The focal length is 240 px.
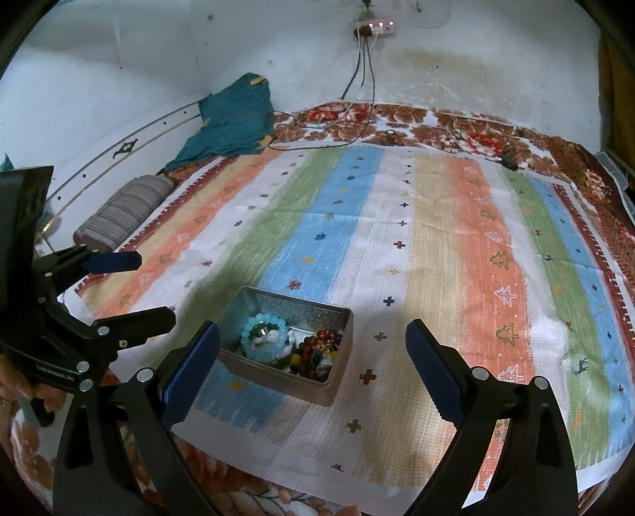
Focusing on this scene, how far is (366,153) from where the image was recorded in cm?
69.2

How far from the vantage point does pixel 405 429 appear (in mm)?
198

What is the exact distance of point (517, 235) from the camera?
0.372m

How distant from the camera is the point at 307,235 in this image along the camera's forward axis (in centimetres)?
45.5

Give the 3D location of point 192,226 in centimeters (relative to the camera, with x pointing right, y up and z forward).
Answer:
(-30.6, 8.2, 54.1)

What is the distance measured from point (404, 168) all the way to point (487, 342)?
1.642 ft

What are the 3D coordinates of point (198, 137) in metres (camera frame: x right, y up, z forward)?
(-0.512, 0.527, 0.873)

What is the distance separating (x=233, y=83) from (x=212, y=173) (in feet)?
2.202

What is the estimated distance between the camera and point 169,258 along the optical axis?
1.520ft

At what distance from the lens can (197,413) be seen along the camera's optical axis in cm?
22.1

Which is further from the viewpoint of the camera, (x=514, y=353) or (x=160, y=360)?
(x=160, y=360)

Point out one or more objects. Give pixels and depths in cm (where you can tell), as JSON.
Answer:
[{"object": "striped bolster", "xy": [123, 210], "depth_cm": 59.2}, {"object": "teal garment", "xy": [234, 119], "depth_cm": 88.9}, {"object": "striped cloth", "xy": [437, 258], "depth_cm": 36.3}, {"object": "light blue bead bracelet", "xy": [248, 339]}, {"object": "open metal tin", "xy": [331, 391]}]

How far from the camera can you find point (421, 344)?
0.310 ft

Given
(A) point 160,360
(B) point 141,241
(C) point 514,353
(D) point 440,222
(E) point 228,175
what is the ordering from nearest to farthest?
(C) point 514,353, (A) point 160,360, (D) point 440,222, (B) point 141,241, (E) point 228,175

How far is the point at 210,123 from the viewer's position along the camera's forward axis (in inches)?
35.61

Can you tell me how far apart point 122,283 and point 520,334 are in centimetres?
74.3

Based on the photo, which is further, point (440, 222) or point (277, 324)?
point (440, 222)

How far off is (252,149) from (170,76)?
2.474 ft
